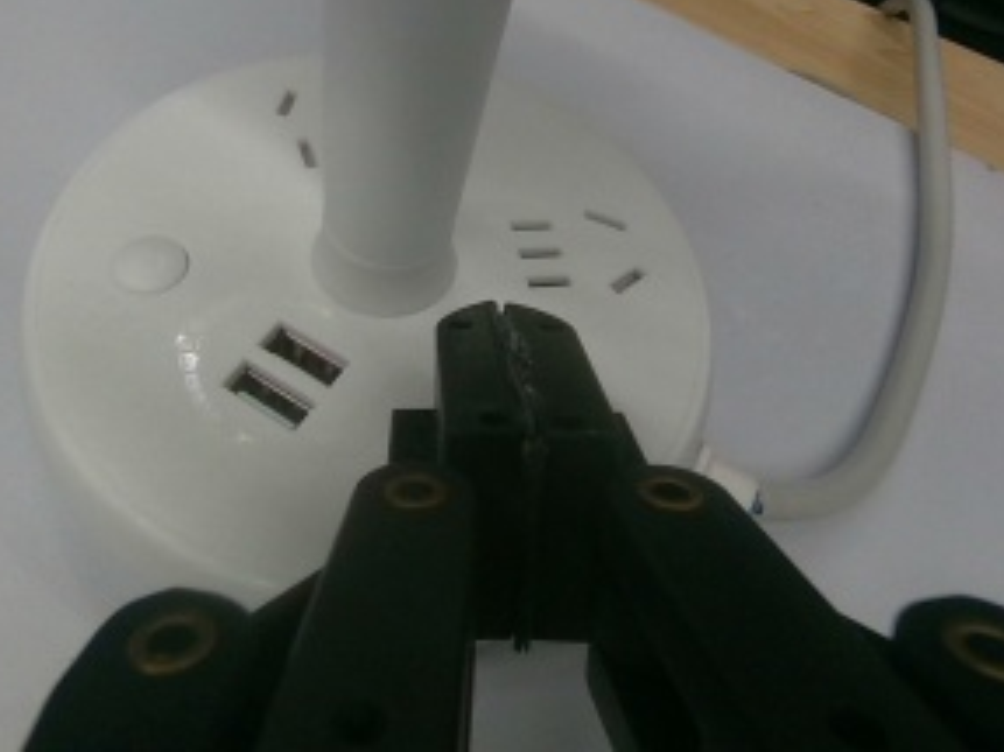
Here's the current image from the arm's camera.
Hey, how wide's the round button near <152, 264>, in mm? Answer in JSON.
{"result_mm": 12}

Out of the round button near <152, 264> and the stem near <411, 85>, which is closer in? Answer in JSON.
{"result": "stem"}

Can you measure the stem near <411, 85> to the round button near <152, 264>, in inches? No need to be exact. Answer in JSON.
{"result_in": 2}

